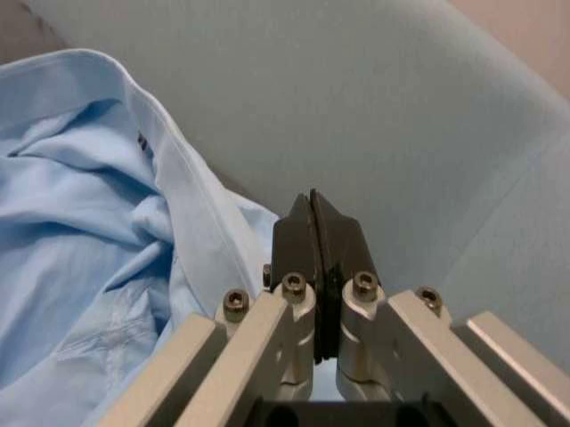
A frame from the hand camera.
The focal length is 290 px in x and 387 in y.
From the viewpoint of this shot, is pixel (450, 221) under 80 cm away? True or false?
True

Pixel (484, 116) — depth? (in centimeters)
42 cm

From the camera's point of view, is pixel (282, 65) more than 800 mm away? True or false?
False

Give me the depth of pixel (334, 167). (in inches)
20 in

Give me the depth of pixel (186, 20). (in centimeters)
52 cm

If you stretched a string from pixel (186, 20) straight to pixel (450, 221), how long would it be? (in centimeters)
53 cm

